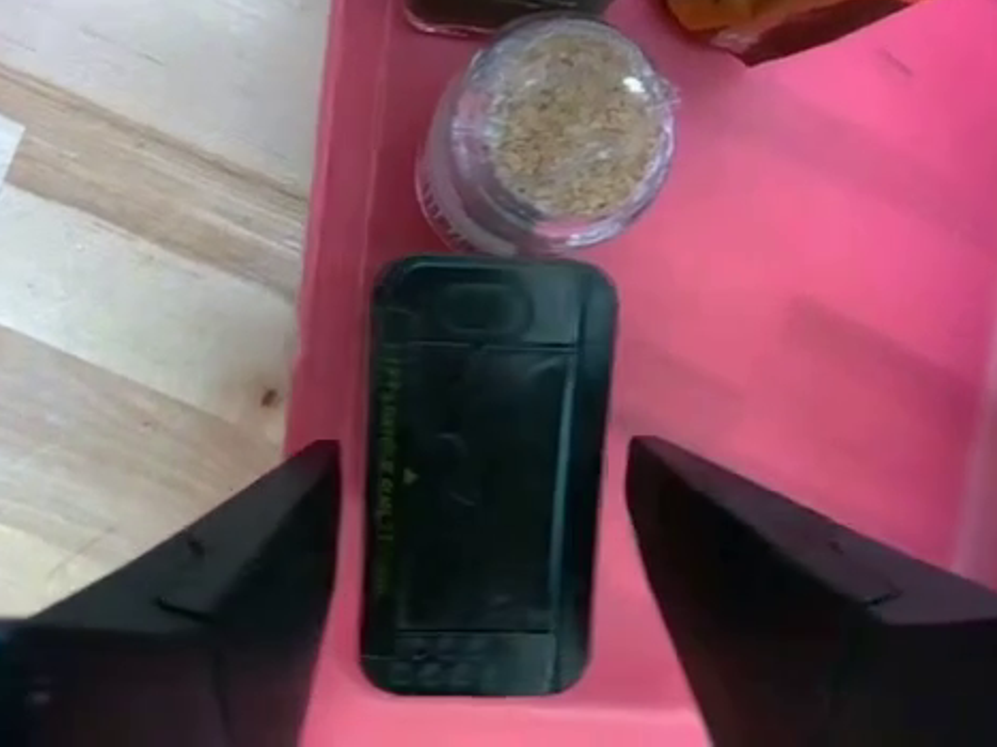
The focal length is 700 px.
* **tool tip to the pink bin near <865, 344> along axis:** 2.9 inches
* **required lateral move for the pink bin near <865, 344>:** right
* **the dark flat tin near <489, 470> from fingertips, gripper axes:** left 0.2 inches / up 0.5 inches / back 0.8 inches
